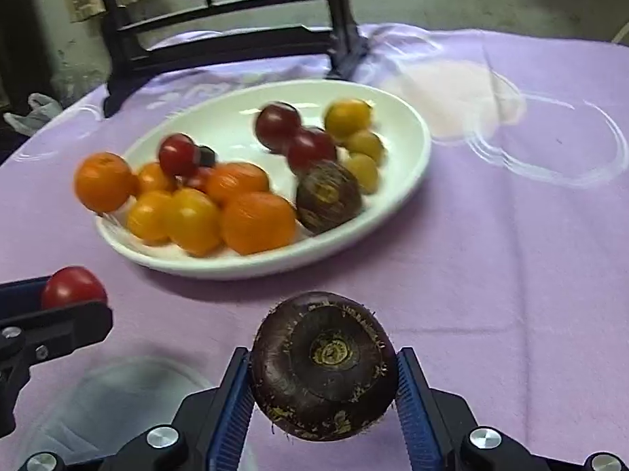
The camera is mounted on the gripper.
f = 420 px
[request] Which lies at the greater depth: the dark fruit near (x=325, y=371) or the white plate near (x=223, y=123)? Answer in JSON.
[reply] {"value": "white plate"}
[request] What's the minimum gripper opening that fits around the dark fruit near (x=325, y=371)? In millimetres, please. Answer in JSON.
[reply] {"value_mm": 40}
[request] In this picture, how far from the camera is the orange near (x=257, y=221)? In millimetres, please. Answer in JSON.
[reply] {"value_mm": 230}
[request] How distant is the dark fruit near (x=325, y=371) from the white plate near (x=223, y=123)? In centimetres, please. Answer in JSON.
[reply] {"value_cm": 33.3}
